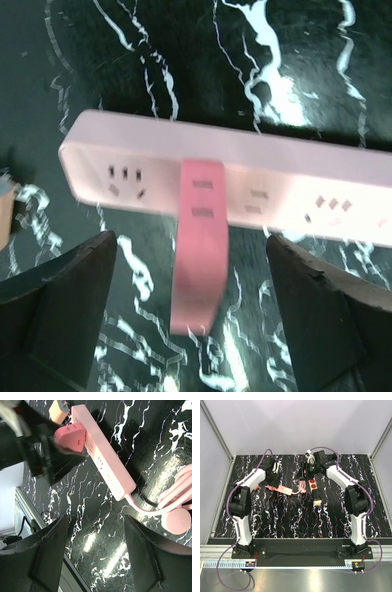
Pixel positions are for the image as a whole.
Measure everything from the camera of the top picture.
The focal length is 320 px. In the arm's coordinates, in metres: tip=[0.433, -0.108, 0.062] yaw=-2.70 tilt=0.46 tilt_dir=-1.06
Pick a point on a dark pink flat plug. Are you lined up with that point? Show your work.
Dark pink flat plug: at (201, 246)
Going straight down, the gripper lands at: (192, 240)
Gap right in the picture ≈ 0.004 m
Gap up in the picture ≈ 0.022 m
Picture right, in the arm's axes = (cos(yaw), sin(yaw)) = (cos(-2.70), sin(-2.70)) = (-0.904, -0.427)
Picture up, in the arm's axes = (-sin(yaw), cos(yaw)) = (0.427, -0.904)
Move = gap right · picture right + gap up · picture up = 0.004 · (-0.904, -0.427) + 0.022 · (0.427, -0.904) = (0.006, -0.022) m
New position = tip + move = (0.433, -0.108) + (0.006, -0.022) = (0.439, -0.130) m
Length of the move = √(0.006² + (-0.022)²) = 0.023 m
Lined up (within 0.02 m)? 0.023 ≥ 0.02, so no
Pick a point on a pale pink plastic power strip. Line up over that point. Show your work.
Pale pink plastic power strip: at (359, 192)
Going straight down, the gripper lands at: (192, 240)
Gap right in the picture ≈ 0.073 m
Gap up in the picture ≈ 0.024 m
Picture right, in the arm's axes = (cos(yaw), sin(yaw)) = (cos(-2.70), sin(-2.70)) = (-0.904, -0.427)
Picture up, in the arm's axes = (-sin(yaw), cos(yaw)) = (0.427, -0.904)
Move = gap right · picture right + gap up · picture up = 0.073 · (-0.904, -0.427) + 0.024 · (0.427, -0.904) = (-0.056, -0.053) m
New position = tip + move = (0.433, -0.108) + (-0.056, -0.053) = (0.377, -0.161) m
Length of the move = √((-0.056)² + (-0.053)²) = 0.077 m
Lined up before moving (within 0.02 m)? 0.077 ≥ 0.02, so no
